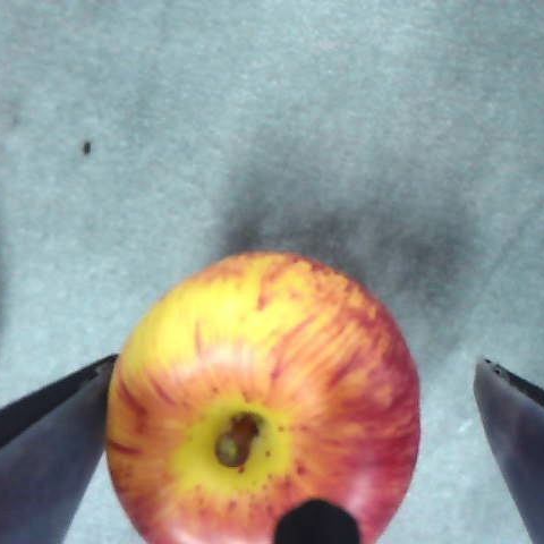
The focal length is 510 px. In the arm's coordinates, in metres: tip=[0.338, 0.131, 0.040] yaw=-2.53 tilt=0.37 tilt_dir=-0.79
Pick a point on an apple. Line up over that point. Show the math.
Apple: at (264, 391)
Spot straight below the gripper: (310, 369)
Error right in the image ≈ -0.006 m
Error up in the image ≈ 0.003 m
Image right, in the arm's axes = (cos(yaw), sin(yaw)) = (cos(-2.53), sin(-2.53)) = (-0.819, -0.574)
Image up, in the arm's axes = (-sin(yaw), cos(yaw)) = (0.574, -0.819)
Move = error right × image right + error up × image up = -0.006 × (-0.819, -0.574) + 0.003 × (0.574, -0.819) = (0.007, 0.001) m
Target = tip + move = (0.338, 0.131) + (0.007, 0.001) = (0.345, 0.132) m
Length of the move = √(0.007² + 0.001²) = 0.007 m
Lined up to begin with (within 0.02 m)? 0.007 < 0.02, so yes
